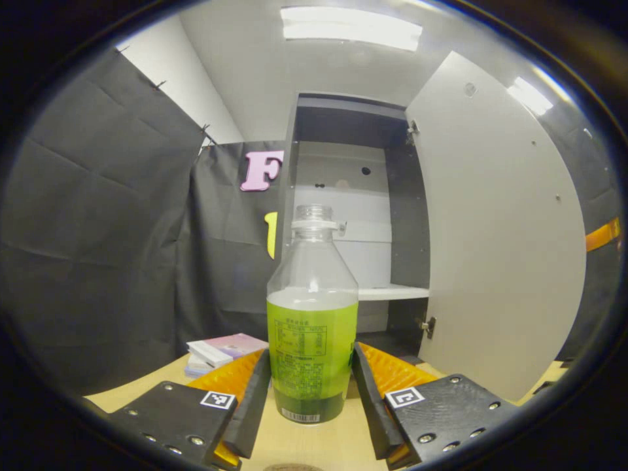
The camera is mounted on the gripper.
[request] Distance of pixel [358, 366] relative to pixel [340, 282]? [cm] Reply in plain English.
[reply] Best guess: 6.4 cm.
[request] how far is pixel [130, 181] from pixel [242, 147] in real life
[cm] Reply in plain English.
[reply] Straight line: 78.5 cm.
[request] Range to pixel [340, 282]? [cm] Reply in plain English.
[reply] 11.7 cm, roughly.
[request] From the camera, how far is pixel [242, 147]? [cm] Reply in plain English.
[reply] 121.0 cm from the camera.
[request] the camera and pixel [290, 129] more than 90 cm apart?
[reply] No
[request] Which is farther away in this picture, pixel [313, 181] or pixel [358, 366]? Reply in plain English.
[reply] Farther: pixel [313, 181]
